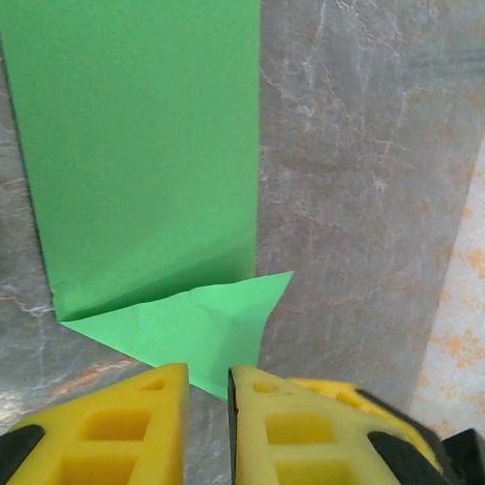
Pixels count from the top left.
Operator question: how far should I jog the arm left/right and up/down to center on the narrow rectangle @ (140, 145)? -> 24 mm to the left, 40 mm up
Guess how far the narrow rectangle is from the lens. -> Approx. 136 mm
